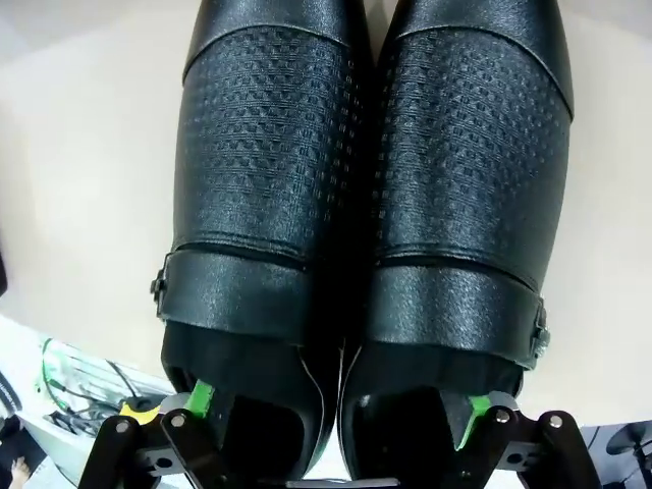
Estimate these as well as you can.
The depth of the point at column 46, row 118 is 183 mm.
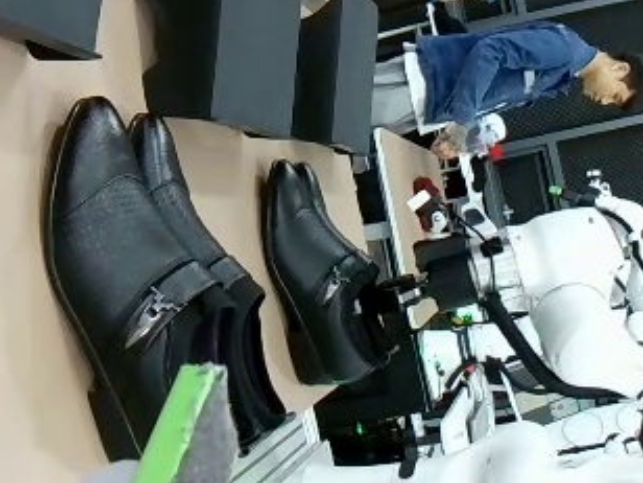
The depth of the point at column 493, row 233 is 886 mm.
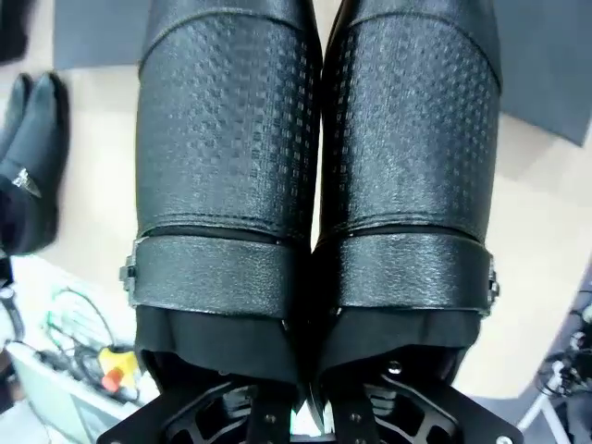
The depth of the point at column 413, row 201 is 94 mm.
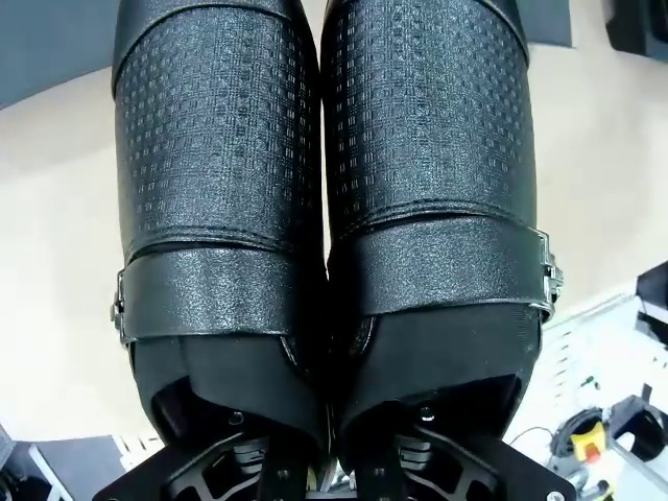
The depth of the point at column 169, row 174 is 87 mm.
